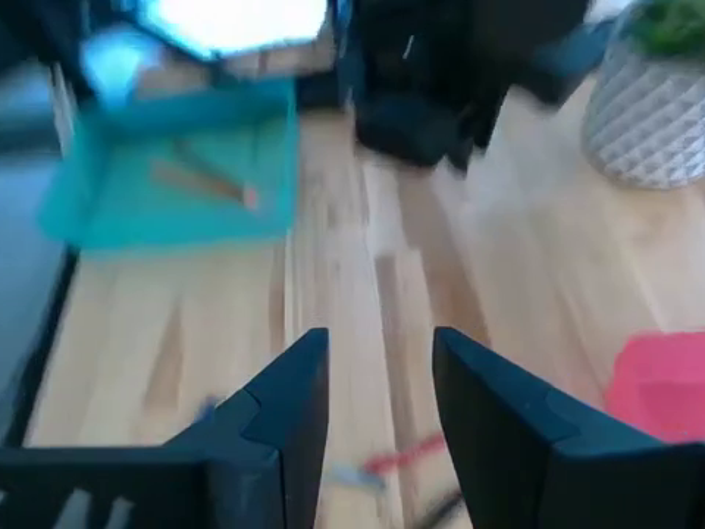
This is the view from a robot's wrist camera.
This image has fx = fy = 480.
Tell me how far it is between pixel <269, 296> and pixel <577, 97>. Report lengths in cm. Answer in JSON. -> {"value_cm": 42.6}
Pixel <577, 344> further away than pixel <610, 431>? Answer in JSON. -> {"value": true}
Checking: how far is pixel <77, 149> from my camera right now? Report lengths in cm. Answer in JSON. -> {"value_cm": 53.6}
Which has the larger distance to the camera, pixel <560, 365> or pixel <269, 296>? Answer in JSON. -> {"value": "pixel <269, 296>"}
